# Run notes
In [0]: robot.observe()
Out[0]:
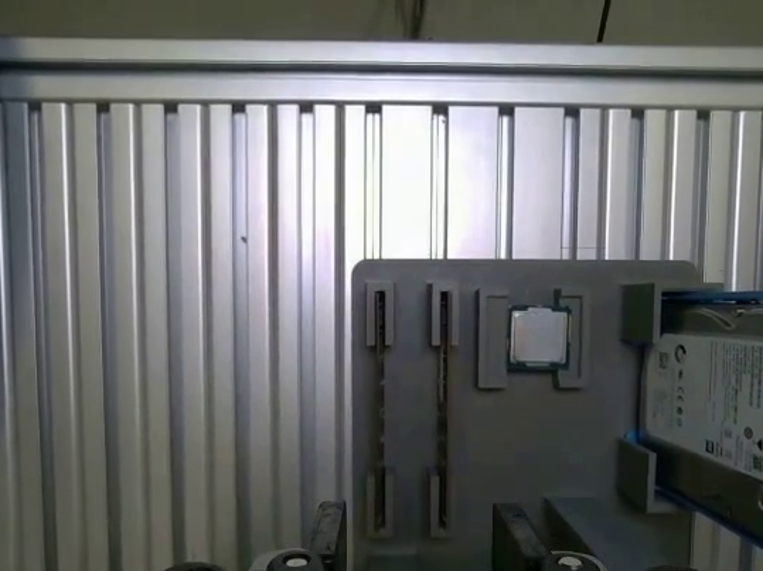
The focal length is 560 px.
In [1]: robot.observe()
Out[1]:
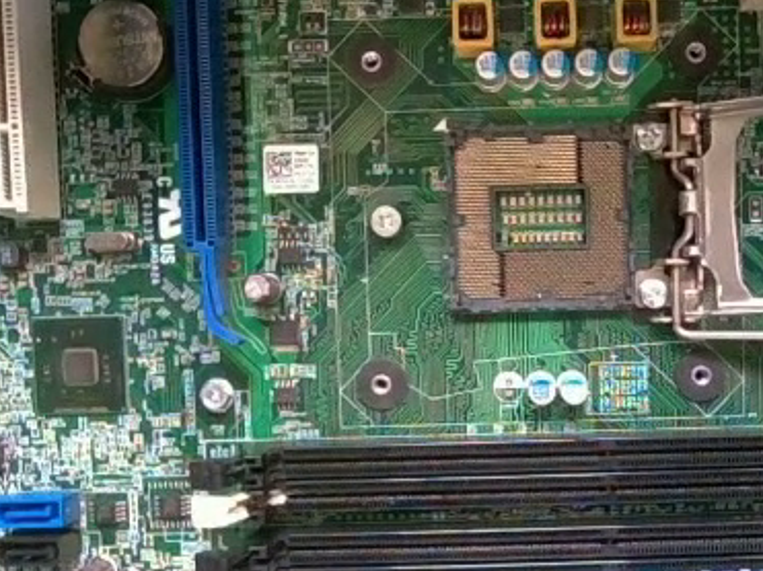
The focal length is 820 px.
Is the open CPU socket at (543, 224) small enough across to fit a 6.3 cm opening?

yes

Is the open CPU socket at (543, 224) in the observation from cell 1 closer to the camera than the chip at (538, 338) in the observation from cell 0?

yes

